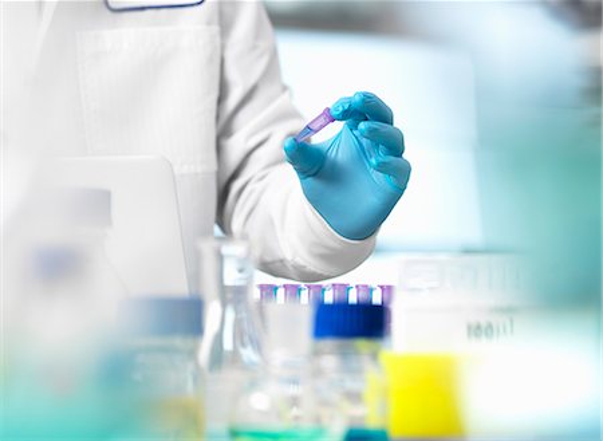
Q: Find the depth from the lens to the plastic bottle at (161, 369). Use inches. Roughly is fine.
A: Somewhere near 36 in.
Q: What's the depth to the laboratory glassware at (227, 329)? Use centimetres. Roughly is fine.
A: I'd estimate 100 cm.
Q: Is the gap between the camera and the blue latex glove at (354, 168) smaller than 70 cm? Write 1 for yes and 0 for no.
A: 0
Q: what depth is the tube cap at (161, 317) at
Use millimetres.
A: Roughly 921 mm from the viewpoint.
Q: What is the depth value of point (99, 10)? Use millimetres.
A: 1819 mm.
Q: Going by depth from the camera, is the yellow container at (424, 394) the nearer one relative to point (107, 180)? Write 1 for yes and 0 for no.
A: 1
